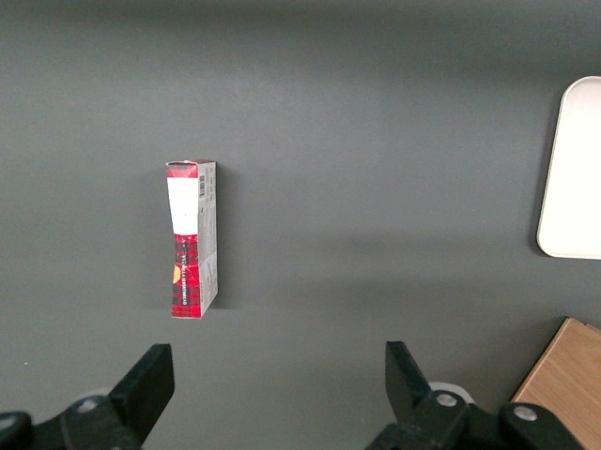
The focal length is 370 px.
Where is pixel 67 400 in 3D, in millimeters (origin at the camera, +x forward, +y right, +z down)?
(616, -401, 291)

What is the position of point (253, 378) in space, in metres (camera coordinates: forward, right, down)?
(0.598, -0.082, 0.245)

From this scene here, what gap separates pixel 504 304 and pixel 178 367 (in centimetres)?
53.7

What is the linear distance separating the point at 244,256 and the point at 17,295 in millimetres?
362

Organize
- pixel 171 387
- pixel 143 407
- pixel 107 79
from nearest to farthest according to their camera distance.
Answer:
pixel 143 407, pixel 171 387, pixel 107 79

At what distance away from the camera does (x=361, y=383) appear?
0.604 metres

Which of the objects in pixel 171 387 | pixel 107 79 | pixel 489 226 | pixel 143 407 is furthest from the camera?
pixel 489 226

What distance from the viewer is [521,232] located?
55.2 cm

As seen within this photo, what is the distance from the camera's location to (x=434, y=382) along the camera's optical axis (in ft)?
2.037

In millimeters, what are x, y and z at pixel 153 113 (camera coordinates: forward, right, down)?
(510, -211, -164)

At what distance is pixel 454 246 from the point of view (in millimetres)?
555

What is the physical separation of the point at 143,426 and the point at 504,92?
0.577 meters

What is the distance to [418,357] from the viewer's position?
1.979ft

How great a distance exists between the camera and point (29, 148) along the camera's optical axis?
520 millimetres

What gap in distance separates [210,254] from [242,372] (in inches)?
8.50

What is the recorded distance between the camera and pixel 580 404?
507 mm

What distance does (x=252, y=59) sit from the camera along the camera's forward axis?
1.634 ft

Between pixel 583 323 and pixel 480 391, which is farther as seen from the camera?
pixel 480 391

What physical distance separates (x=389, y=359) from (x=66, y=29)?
592 millimetres

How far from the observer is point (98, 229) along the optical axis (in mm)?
545

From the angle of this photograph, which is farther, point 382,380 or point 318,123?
point 382,380

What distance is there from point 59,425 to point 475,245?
1.860 feet

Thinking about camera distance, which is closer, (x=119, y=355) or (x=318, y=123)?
(x=318, y=123)
